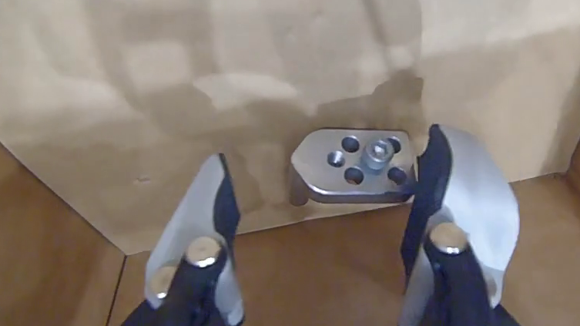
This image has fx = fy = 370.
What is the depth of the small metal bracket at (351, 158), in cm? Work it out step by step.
Real size ≈ 2.5 cm
Edge pixels: (351, 130), (353, 203)
Apparent size = √((353 − 351)² + (203 − 130)²) = 73 px
Depth = focal length × real size ÷ apparent size = 370 × 2.5 ÷ 73 = 12.7 cm
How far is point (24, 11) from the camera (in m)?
0.093
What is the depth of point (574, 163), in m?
0.156
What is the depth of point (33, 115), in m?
0.116
